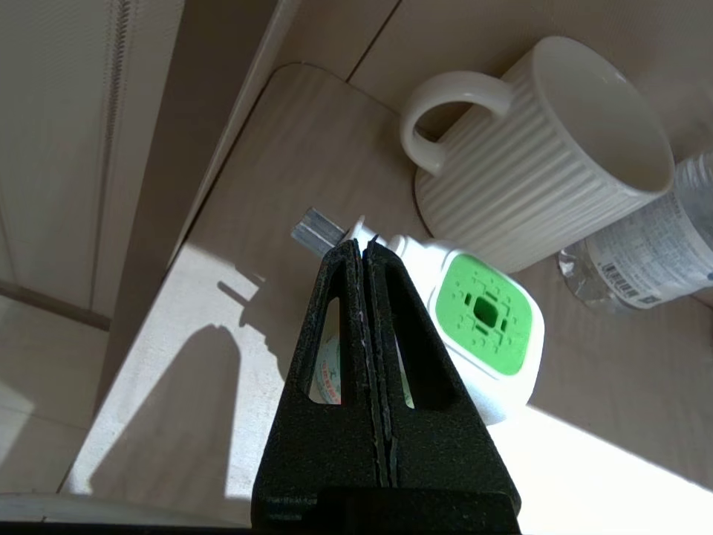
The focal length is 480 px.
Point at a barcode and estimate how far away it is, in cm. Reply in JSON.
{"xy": [609, 270], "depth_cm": 28.5}
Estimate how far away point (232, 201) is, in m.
0.233
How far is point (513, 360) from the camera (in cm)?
15.1
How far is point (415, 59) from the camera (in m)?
0.277
